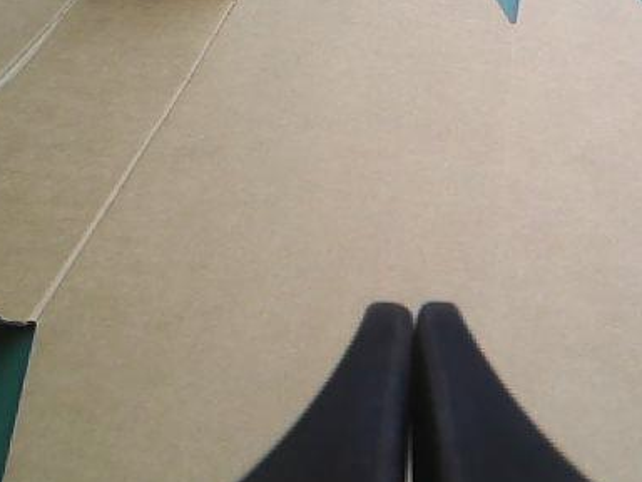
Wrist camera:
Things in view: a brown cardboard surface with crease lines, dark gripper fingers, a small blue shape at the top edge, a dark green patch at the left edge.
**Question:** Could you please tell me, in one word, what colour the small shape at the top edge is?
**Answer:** Blue

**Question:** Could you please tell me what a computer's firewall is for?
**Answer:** Blocking unwanted network traffic

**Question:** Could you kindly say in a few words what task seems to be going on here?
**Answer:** Possibly handling or folding cardboard

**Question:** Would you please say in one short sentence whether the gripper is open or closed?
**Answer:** The gripper is closed.

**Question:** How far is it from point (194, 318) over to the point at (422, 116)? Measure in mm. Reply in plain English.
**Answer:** Around 172 mm.

